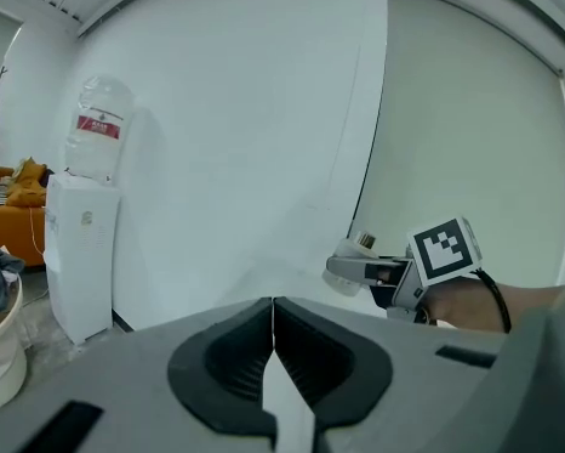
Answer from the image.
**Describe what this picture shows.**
A black gripper points across a grey surface in a pale-walled room, with a water dispenser on the left and an arm with a second gripper holding a whitish object on the right.

**How far away does point (x=164, y=241) sit from the point where this was shot?**
Approx. 26.5 in

**ok so point (x=112, y=235) and the bottle at pixel (x=343, y=284), which one is further away from the camera in this shot**
Point (x=112, y=235)

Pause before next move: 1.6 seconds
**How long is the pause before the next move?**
1.6 seconds

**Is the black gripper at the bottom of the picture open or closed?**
It looks closed

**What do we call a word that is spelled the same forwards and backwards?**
A word that reads the same in both directions is called a palindrome.

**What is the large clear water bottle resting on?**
The large clear water bottle is on top of a white water dispenser.

